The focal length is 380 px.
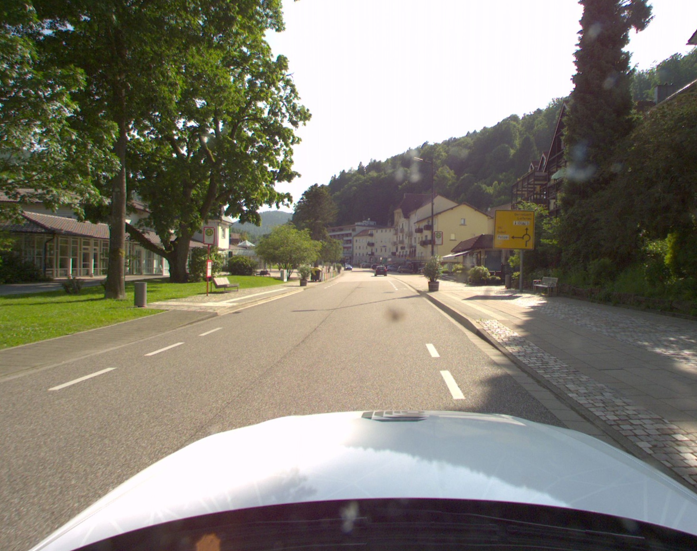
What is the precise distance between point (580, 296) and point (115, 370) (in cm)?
1502

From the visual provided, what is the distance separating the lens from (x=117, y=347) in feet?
26.9

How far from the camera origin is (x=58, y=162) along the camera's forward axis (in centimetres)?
856

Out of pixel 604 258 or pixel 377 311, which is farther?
pixel 604 258

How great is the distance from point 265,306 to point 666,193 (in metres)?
14.2

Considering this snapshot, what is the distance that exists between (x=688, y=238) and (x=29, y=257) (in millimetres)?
38200

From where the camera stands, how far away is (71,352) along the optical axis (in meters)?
7.75

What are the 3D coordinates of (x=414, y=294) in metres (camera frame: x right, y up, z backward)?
(3.50, -0.98, -19.75)

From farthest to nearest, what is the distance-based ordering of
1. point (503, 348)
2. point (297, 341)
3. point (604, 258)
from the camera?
point (604, 258)
point (297, 341)
point (503, 348)

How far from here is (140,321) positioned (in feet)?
36.2

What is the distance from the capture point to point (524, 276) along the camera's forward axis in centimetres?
2195

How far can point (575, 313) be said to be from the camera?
33.5 feet

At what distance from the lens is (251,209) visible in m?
34.9

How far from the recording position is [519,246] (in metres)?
18.8

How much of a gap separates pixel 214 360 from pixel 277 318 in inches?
210

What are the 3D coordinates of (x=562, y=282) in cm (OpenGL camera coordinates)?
(992, -30, -1685)

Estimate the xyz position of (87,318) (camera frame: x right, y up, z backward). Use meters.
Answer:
(-6.72, -1.10, -10.90)

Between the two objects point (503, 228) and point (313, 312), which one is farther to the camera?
point (503, 228)

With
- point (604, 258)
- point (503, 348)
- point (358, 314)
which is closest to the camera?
point (503, 348)

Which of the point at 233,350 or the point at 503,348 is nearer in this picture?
the point at 503,348

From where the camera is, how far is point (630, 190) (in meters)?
12.2

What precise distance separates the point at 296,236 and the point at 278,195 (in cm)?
620

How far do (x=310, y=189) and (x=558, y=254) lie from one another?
200 ft
